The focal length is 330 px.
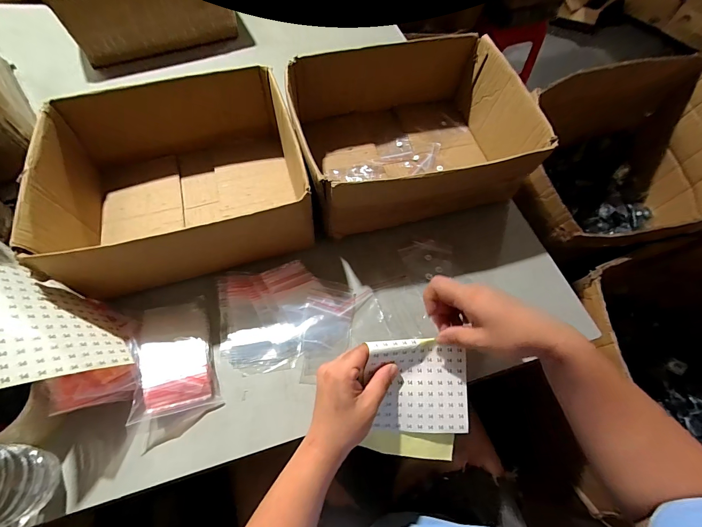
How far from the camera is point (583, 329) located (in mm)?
448

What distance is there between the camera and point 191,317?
43.2cm

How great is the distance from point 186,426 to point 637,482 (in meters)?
0.447

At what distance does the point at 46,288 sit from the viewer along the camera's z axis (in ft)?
1.200

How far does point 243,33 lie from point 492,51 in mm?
548

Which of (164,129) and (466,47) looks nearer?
(164,129)

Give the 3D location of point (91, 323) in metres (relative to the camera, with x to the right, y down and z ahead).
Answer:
(-0.288, 0.066, 0.372)

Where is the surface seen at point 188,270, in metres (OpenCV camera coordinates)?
(-0.204, 0.009, 0.420)

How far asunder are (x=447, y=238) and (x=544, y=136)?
0.611 ft

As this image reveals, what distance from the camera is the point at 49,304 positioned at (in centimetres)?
35.1

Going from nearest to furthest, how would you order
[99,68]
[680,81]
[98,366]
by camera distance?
[98,366] < [99,68] < [680,81]

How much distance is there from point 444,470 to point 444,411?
20.9 cm

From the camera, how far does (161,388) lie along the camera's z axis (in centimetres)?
36.9

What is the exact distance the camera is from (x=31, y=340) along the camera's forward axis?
316 mm

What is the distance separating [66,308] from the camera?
0.363 m

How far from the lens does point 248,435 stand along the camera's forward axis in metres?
0.375

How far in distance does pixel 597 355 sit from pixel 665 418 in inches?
3.28

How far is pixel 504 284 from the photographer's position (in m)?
0.479

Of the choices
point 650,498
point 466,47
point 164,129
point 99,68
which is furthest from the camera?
point 99,68

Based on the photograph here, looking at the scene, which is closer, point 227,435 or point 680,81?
point 227,435

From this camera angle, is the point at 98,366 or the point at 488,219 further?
the point at 488,219

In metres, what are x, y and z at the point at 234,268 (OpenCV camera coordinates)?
(-0.161, 0.006, 0.460)

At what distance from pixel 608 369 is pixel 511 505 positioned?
339 millimetres
